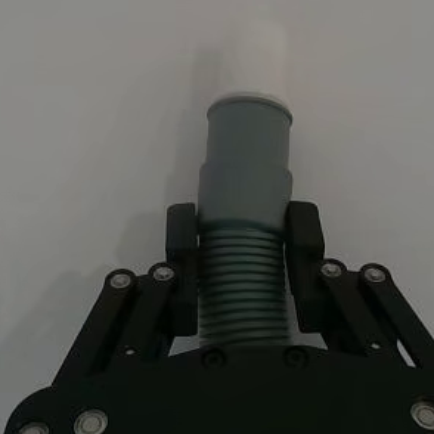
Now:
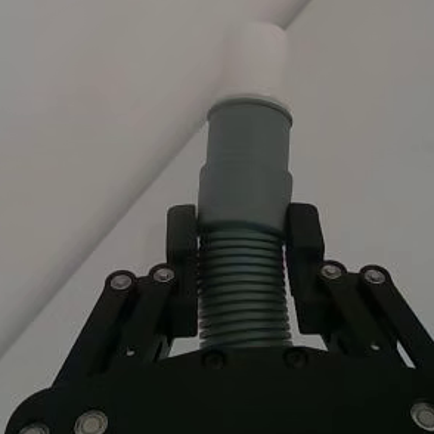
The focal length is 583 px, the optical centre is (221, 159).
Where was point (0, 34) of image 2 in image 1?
out of view
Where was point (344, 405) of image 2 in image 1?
on the gripper
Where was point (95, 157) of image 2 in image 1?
out of view
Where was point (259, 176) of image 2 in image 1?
moved
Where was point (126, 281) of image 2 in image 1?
on the gripper
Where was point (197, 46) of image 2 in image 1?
out of view
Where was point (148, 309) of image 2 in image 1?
on the gripper
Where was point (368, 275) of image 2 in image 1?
on the gripper
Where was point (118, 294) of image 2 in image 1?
on the gripper
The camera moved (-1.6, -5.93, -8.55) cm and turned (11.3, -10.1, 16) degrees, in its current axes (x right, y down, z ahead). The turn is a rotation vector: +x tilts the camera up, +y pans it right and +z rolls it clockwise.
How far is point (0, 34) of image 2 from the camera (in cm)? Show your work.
Match in image 1: out of view, so can't triangulate
Depth by eye ~ 27.7 cm
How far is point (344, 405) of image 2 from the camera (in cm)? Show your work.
Match in image 1: it moves with the camera, so can't triangulate
Depth by eye ~ 10.0 cm
